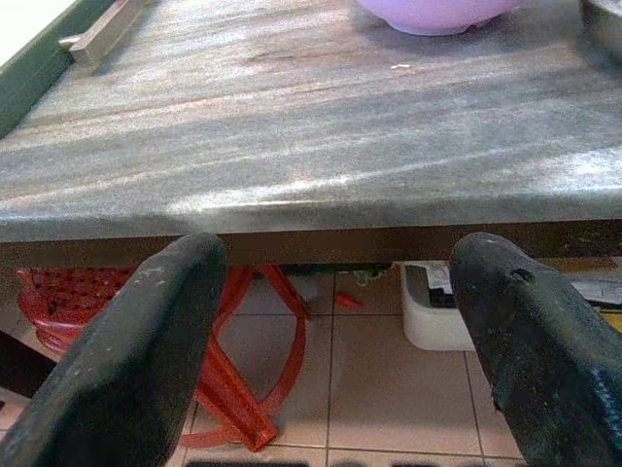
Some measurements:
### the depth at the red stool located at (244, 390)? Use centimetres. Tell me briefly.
The distance from the camera to the red stool located at (244, 390) is 64.7 cm.

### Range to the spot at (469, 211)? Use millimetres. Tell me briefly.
From the viewpoint of this photo, the spot at (469, 211) is 156 mm away.

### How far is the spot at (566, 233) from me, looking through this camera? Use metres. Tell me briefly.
The spot at (566, 233) is at a depth of 0.161 m.

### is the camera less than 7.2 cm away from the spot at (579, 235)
no

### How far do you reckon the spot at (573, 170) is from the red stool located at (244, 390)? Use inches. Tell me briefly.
Between the spot at (573, 170) and the red stool located at (244, 390), the distance is 24.0 in.

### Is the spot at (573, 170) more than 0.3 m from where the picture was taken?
no

